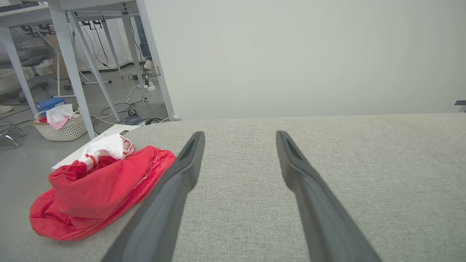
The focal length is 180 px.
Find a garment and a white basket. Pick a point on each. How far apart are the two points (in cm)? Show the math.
Garment: at (94, 189), depth ~ 19.7 cm
White basket: at (67, 133), depth ~ 105.6 cm
Difference in the image plane ~ 86.0 cm
Depth difference = 105.6 - 19.7 = 85.9 cm
Distance = sqrt(difference in the image plane**2 + depth difference**2) = sqrt(86.0**2 + 85.9**2) = 121.6 cm
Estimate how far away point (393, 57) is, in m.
0.569
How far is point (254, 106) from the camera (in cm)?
70.9
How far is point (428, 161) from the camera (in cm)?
28.4
